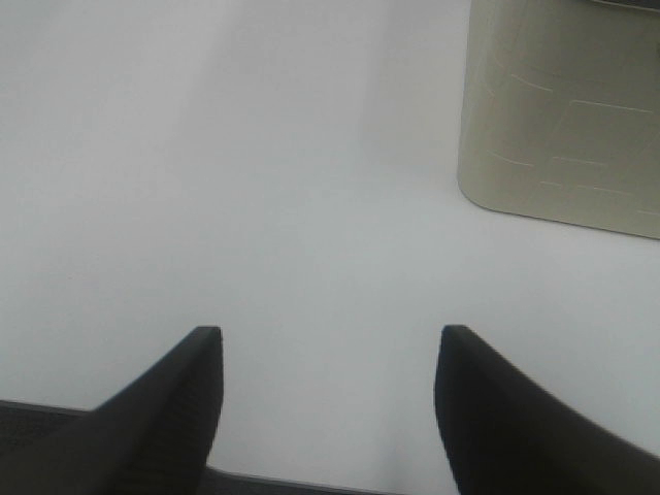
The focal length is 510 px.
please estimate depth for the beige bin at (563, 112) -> 309 millimetres.
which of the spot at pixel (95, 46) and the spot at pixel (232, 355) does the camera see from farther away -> The spot at pixel (95, 46).
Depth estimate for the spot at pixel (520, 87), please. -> 307 millimetres.
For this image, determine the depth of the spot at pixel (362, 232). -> 393 millimetres.
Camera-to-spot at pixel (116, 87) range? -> 463 millimetres.
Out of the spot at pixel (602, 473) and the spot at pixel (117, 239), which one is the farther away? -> The spot at pixel (117, 239).
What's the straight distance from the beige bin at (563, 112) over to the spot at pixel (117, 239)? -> 312 millimetres.
